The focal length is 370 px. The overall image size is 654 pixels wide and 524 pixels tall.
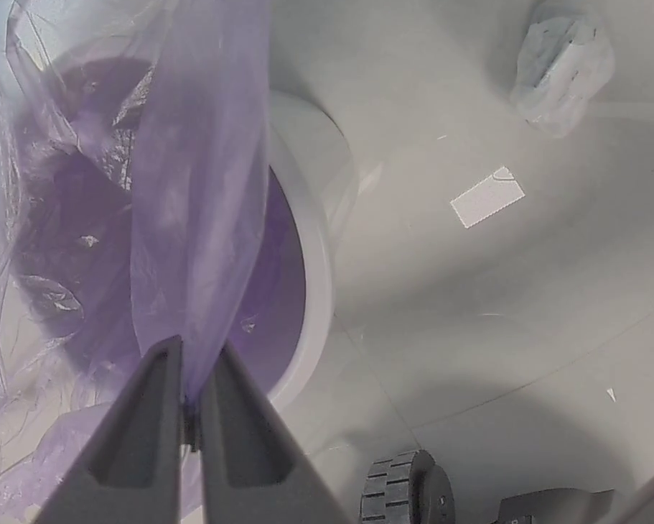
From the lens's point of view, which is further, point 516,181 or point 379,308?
point 379,308

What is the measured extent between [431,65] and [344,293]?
9.37 inches

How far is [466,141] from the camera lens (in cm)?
33.1

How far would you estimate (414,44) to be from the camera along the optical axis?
0.307 metres

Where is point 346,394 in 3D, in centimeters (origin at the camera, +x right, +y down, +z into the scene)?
(2.7, 15.4, 45.6)

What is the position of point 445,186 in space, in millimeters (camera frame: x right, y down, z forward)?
(111, -64, 349)

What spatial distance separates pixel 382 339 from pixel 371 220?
0.129m

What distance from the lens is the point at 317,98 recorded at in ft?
1.123

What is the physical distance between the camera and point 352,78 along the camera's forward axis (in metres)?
0.329

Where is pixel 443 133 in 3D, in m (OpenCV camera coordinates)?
(0.110, -0.109, 0.332)

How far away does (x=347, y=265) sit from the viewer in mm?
399

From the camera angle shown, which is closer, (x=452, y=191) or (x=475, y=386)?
(x=452, y=191)

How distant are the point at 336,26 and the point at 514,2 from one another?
0.164 meters

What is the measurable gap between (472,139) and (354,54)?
0.432 ft

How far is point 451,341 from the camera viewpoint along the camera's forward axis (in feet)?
1.308

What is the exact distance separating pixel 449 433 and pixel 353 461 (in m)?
0.128

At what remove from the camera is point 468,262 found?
36.6 cm

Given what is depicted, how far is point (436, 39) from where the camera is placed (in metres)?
0.301

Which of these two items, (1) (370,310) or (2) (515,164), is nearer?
(2) (515,164)

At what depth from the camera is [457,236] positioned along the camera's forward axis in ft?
1.187

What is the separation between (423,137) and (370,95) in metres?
0.062
